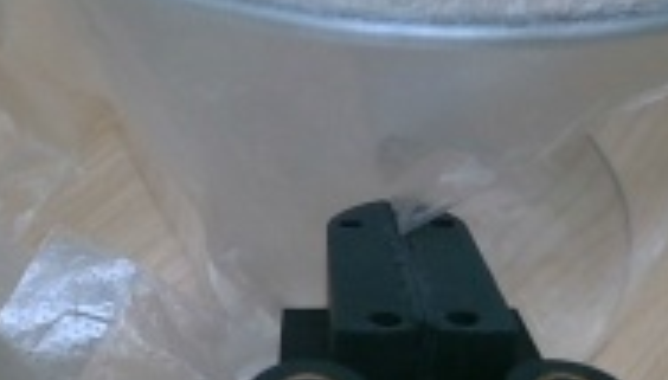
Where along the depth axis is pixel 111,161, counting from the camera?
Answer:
11 inches.
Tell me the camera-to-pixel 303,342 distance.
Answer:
4 inches.
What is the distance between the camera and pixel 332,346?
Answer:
3 inches.
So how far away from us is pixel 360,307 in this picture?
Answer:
3 inches.
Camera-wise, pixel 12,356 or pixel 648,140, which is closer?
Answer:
Pixel 12,356.
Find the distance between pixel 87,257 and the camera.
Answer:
9 inches.
